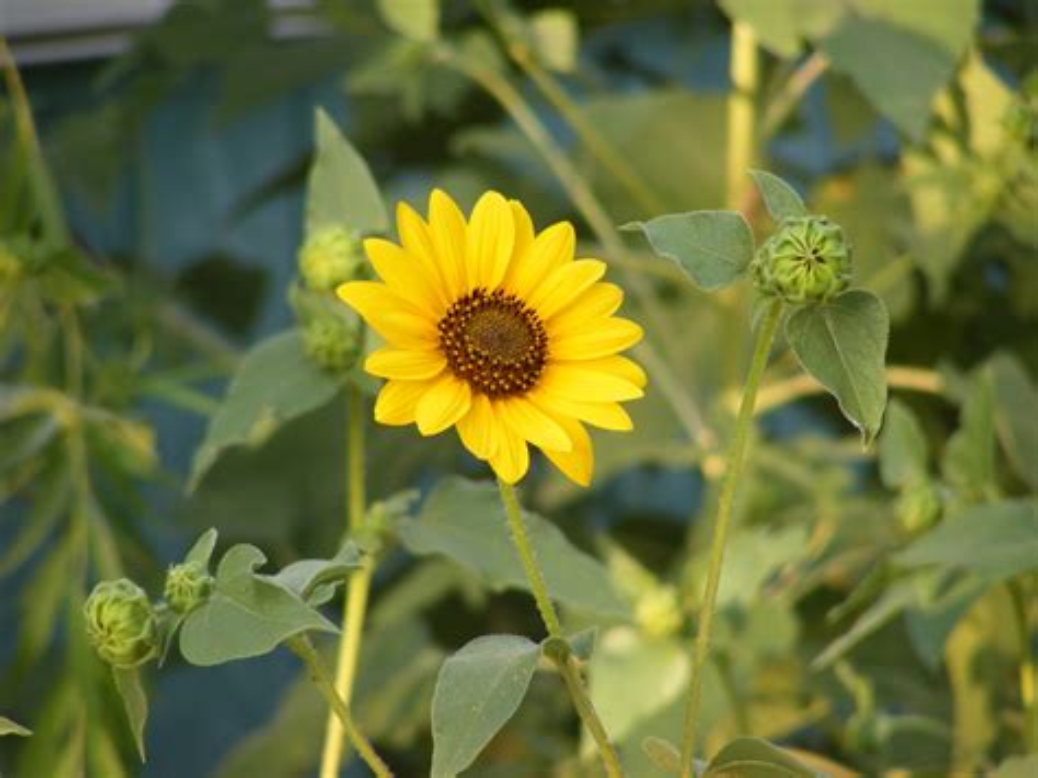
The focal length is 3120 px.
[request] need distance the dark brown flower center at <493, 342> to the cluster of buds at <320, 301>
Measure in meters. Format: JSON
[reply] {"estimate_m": 0.220}
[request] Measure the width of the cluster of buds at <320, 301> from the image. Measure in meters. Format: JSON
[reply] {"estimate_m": 0.020}
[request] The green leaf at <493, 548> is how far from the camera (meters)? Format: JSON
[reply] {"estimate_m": 1.008}
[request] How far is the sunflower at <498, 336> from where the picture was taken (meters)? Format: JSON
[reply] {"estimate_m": 0.834}
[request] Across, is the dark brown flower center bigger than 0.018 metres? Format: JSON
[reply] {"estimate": true}
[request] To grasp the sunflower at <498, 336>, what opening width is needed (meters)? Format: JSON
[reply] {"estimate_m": 0.086}
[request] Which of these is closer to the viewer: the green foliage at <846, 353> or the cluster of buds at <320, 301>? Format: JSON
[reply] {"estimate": "green foliage"}
